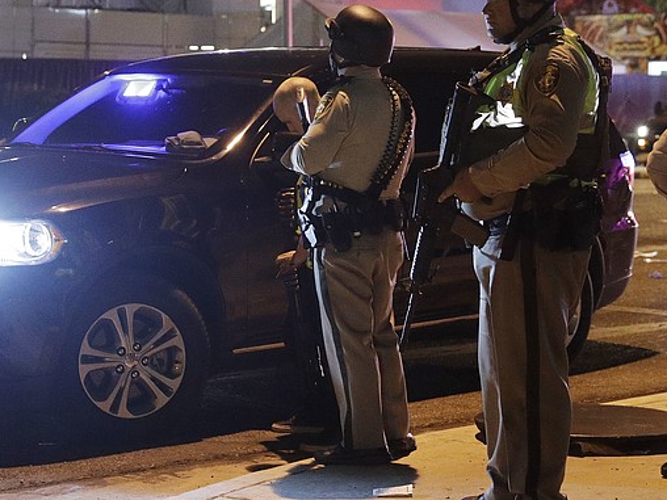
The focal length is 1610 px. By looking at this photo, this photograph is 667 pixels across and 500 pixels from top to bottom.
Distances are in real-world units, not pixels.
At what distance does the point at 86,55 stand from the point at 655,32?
25675 mm

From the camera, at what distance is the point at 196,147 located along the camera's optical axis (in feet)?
27.0

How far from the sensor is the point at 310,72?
8.63m

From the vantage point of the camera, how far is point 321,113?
6.71 meters

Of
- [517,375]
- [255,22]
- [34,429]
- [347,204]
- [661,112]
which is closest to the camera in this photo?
[517,375]

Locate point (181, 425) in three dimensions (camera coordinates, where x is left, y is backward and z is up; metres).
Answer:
(0.77, -8.18, -0.90)

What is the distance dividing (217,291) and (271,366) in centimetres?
75

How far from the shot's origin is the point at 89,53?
5704 centimetres

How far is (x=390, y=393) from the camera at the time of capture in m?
7.08

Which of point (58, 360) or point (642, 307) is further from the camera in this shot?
point (642, 307)

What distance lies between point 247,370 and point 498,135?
3.66m

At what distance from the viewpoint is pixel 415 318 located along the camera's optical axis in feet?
29.0

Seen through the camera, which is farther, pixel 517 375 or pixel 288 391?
pixel 288 391

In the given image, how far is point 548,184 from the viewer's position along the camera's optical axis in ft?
17.9

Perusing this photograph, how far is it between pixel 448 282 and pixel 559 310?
12.1 feet

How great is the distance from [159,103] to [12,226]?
1.61 m

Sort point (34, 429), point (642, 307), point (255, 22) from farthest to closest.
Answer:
1. point (255, 22)
2. point (642, 307)
3. point (34, 429)

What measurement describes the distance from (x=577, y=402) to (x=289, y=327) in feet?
5.62

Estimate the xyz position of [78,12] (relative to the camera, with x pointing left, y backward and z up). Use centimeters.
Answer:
(915, -5736, 852)

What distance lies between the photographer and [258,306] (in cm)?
821

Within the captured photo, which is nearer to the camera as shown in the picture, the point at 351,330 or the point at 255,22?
the point at 351,330

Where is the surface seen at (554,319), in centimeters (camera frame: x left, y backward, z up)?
(-75, -549, -24)

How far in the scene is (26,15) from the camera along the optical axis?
185 ft
